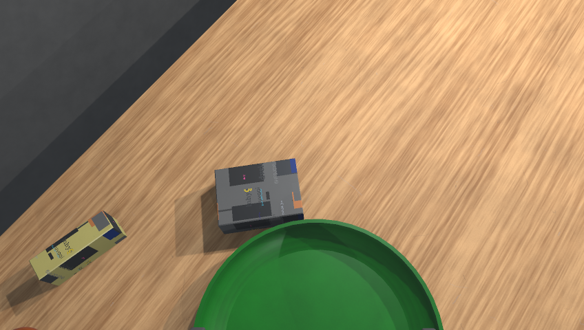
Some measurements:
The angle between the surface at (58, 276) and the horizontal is 90°.
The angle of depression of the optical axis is 66°.
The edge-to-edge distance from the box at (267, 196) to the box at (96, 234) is 98 mm.
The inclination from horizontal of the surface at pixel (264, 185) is 0°.
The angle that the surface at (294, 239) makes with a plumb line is 53°.
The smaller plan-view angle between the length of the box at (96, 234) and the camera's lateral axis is 38°.
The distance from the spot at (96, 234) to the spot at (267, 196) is 162 mm.
